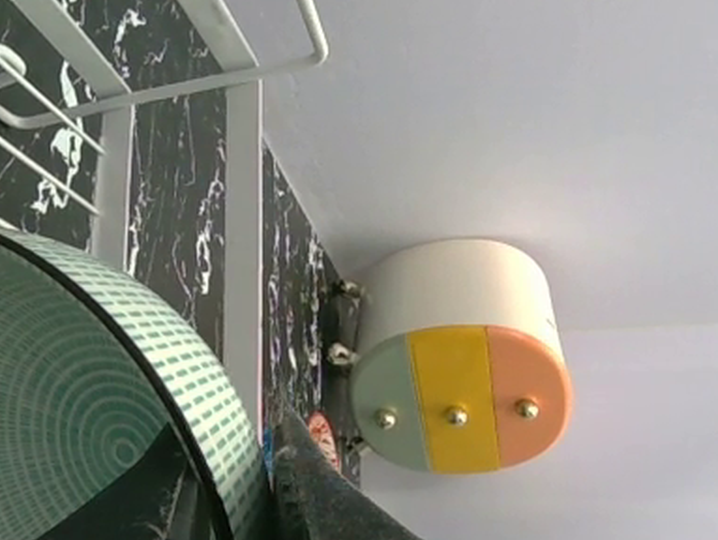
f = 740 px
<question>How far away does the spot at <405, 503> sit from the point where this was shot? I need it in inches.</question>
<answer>39.0 in</answer>
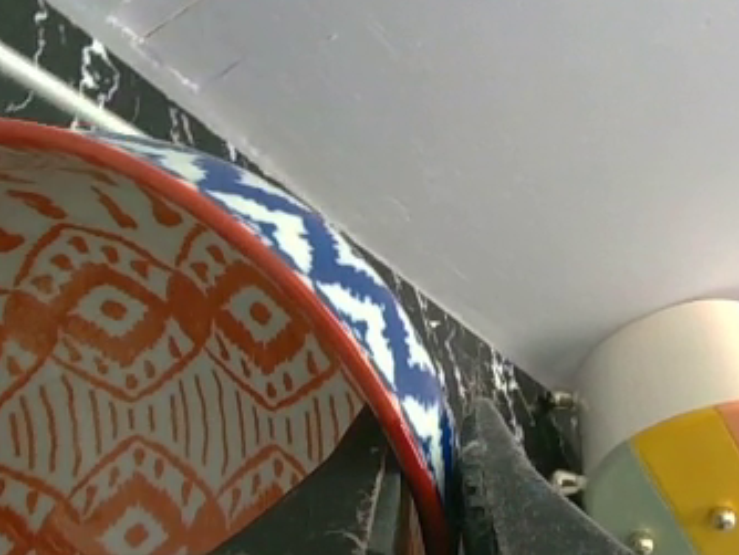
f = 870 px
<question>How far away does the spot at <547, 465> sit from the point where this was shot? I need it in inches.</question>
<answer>32.2 in</answer>
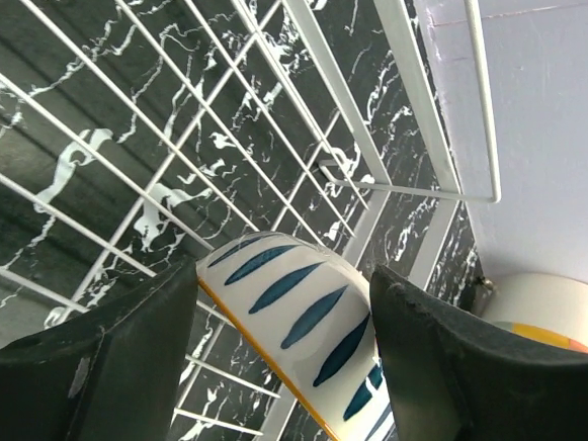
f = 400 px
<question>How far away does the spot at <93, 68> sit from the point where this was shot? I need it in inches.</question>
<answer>7.4 in</answer>
